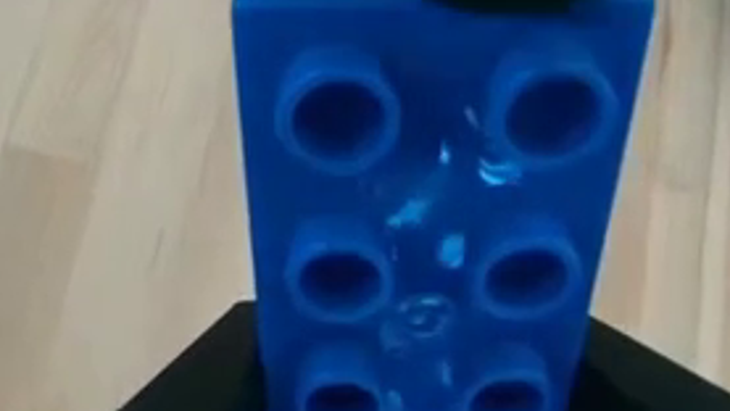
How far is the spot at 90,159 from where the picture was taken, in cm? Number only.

40.6

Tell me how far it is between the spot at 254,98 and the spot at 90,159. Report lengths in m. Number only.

0.361

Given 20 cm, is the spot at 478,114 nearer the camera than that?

yes

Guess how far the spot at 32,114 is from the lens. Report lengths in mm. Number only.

405

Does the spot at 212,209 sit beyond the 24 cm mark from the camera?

yes

